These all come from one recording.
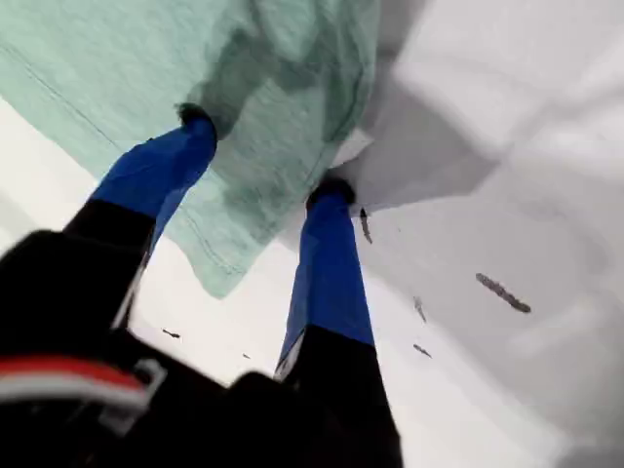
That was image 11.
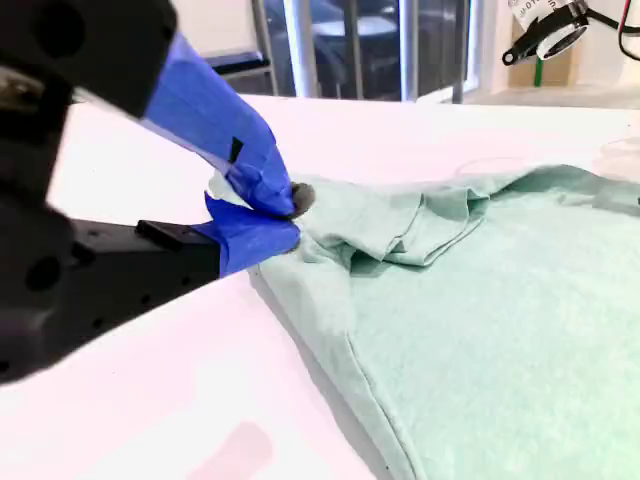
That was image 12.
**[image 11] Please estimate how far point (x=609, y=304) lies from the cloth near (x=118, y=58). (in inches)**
6.9

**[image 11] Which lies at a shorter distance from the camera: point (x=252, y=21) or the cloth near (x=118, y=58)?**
point (x=252, y=21)

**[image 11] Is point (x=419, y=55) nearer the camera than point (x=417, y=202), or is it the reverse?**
point (x=419, y=55)

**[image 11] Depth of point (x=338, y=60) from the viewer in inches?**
5.2

